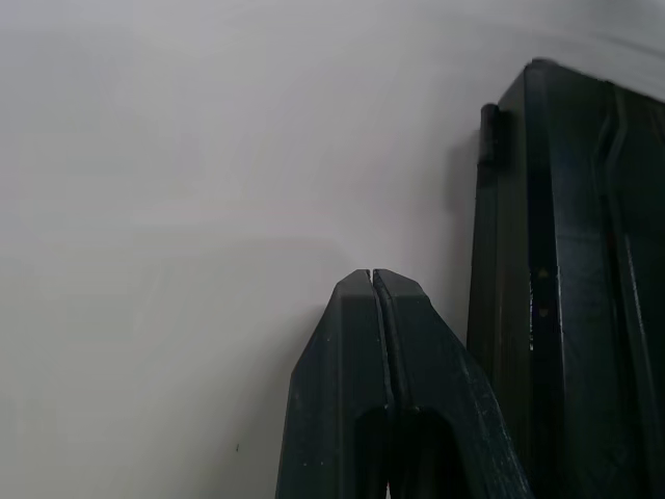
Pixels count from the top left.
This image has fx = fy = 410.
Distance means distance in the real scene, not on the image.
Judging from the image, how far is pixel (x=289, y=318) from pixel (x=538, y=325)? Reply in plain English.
The real-world distance between pixel (x=289, y=318) and pixel (x=538, y=325) is approximately 5.6 centimetres.

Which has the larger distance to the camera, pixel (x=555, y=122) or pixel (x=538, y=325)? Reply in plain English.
Of pixel (x=555, y=122) and pixel (x=538, y=325), the one farther from the camera is pixel (x=555, y=122).

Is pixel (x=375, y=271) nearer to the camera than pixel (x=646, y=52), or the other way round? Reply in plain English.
Of pixel (x=375, y=271) and pixel (x=646, y=52), the one nearer the lens is pixel (x=375, y=271).

